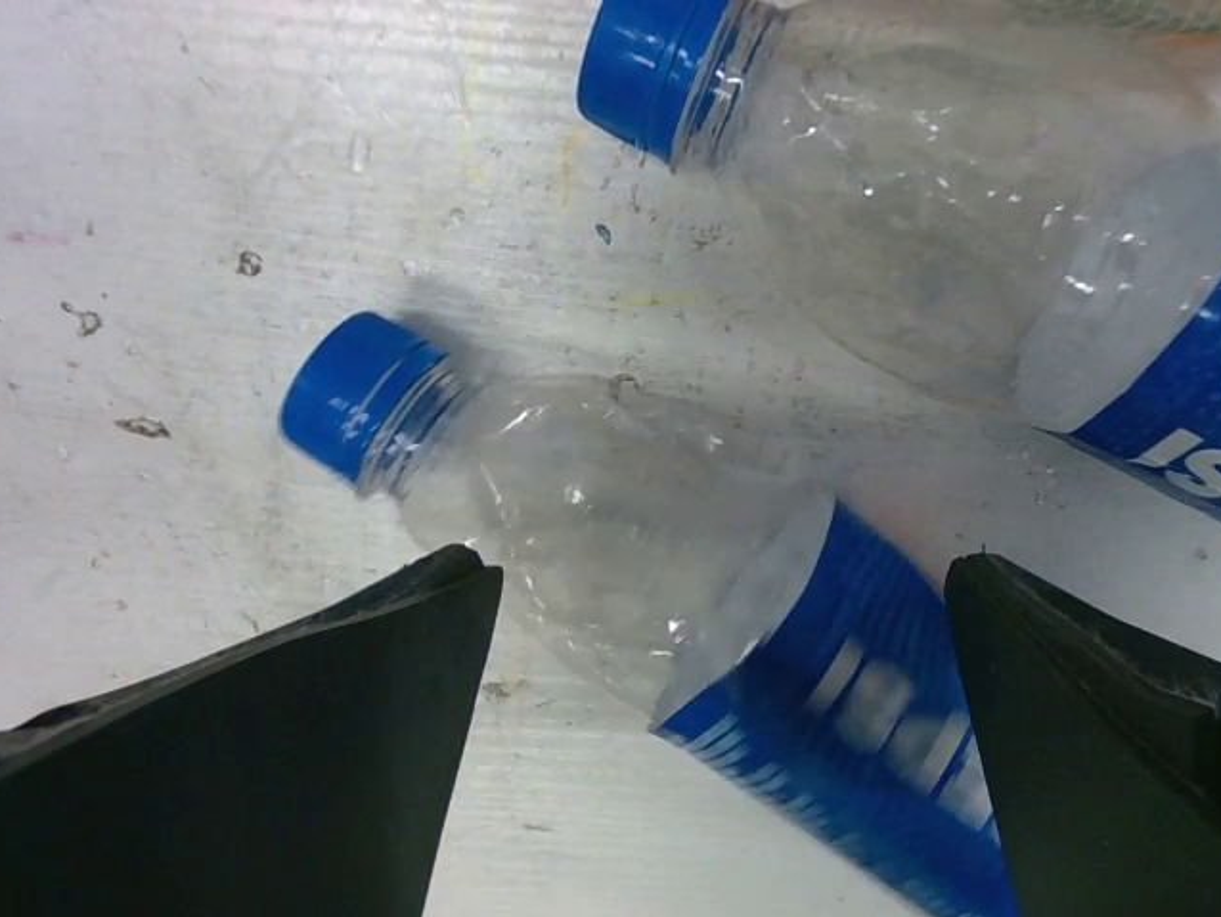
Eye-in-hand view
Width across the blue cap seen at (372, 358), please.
1.7 cm

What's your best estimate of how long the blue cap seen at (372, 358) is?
2.8 cm

